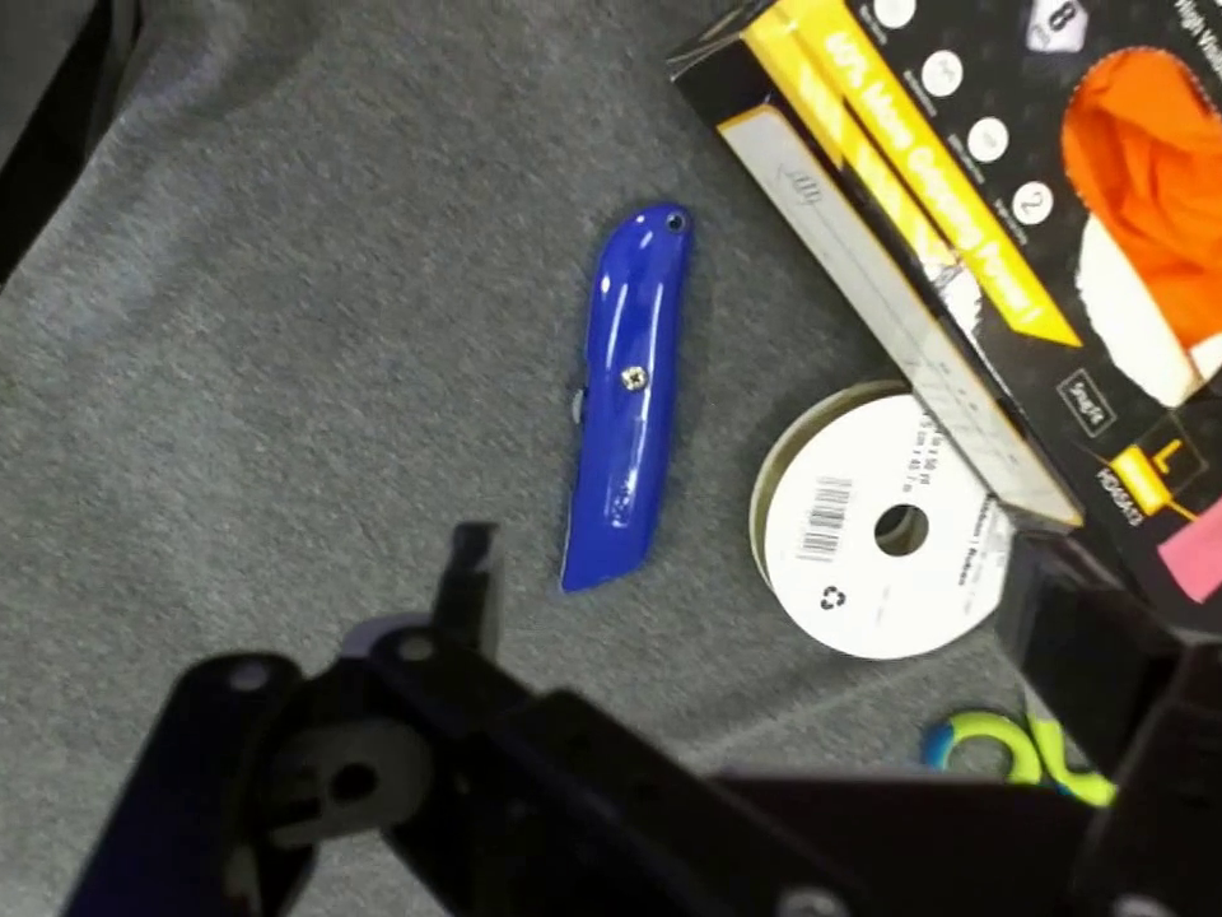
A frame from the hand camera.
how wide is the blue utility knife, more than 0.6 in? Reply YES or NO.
YES.
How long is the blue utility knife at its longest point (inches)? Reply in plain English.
My estimate is 5.2 in.
